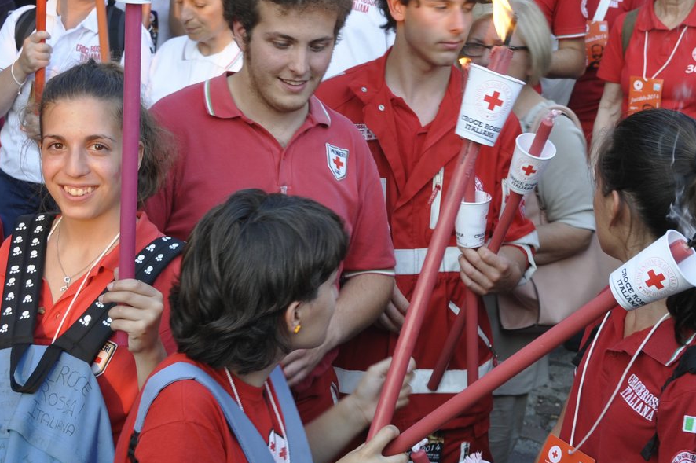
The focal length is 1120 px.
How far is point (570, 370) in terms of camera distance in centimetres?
562

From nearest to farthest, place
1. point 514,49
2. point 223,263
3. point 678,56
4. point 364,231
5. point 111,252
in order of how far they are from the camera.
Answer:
point 223,263 → point 111,252 → point 364,231 → point 514,49 → point 678,56

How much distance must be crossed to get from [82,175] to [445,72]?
1241 mm

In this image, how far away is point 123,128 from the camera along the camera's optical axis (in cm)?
204

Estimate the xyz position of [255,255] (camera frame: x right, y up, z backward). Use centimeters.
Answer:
(-17, -4, -208)

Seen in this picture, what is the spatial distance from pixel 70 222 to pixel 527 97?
63.1 inches

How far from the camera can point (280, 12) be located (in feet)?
9.76

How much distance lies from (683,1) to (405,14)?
1961 millimetres

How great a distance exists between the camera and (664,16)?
16.0 ft

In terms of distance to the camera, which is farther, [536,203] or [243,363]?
[536,203]

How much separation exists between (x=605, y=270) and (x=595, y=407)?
130 cm

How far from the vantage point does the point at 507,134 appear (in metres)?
3.29

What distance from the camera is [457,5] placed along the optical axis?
3.36 meters

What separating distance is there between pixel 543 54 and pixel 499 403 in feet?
3.87

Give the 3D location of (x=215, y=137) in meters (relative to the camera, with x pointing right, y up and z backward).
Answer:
(-0.36, 0.25, -3.05)

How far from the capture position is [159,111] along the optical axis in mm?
3126

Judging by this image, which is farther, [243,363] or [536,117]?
[536,117]

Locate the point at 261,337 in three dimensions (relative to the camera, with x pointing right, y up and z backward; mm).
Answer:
(-159, -196, -2093)

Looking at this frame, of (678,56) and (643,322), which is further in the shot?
(678,56)

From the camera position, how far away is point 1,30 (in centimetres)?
467

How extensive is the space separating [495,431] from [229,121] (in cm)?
131

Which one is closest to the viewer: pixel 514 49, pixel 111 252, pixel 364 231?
pixel 111 252

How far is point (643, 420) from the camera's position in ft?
7.21
